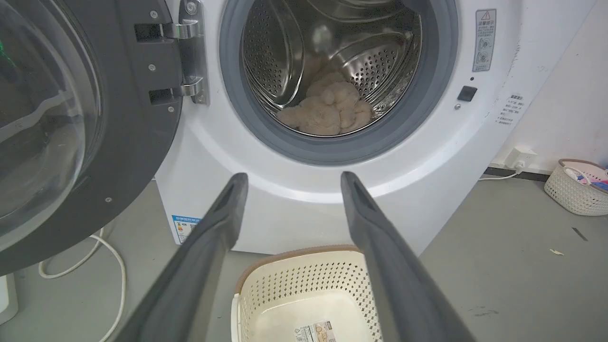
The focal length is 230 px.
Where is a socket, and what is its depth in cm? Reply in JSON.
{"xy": [522, 155], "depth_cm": 100.9}
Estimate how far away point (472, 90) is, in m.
0.344
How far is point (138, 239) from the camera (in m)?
0.602
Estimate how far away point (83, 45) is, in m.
0.219
